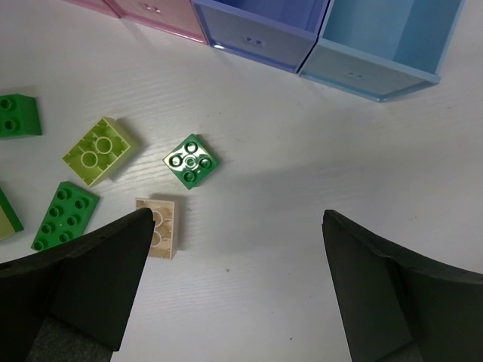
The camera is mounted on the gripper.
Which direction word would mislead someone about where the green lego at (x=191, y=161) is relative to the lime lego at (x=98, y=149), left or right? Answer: left
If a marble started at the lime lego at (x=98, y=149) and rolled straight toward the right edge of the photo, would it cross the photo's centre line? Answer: yes
